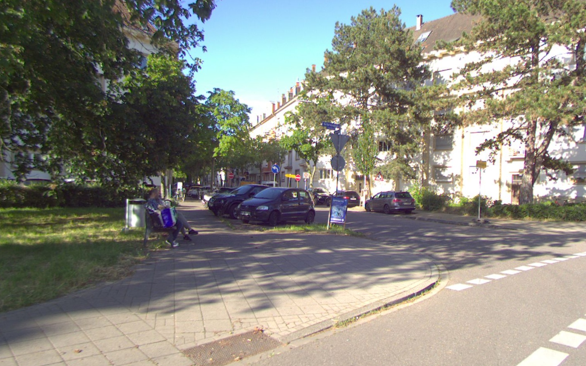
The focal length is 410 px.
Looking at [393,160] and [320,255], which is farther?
[393,160]

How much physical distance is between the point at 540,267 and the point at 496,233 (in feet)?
22.8

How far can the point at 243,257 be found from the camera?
7.89 meters

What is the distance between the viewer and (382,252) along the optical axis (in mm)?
9972

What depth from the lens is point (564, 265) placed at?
336 inches

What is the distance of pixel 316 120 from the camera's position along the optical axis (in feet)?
123

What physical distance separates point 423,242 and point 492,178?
2867cm

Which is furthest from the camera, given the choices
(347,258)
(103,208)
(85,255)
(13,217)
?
(103,208)

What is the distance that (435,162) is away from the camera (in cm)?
4165

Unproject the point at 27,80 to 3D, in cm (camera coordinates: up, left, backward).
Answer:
(241, 647, -1031)

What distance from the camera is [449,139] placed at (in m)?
40.8

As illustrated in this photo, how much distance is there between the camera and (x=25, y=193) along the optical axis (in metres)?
19.1

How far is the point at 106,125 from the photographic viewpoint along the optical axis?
35.3 feet

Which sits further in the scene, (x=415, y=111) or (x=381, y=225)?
(x=415, y=111)

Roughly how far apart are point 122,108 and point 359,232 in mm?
8940

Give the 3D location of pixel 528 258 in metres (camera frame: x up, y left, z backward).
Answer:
(-1.70, -5.49, -9.41)

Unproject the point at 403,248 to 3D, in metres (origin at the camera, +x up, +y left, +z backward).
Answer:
(-1.78, -3.12, -11.49)

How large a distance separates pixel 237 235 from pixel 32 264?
6060 mm

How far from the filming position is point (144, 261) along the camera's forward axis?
7233mm

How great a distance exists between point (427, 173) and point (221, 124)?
21.9m

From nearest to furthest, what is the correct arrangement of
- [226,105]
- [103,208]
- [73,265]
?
[73,265] → [103,208] → [226,105]

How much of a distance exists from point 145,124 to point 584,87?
20527mm

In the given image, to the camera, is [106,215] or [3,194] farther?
[3,194]
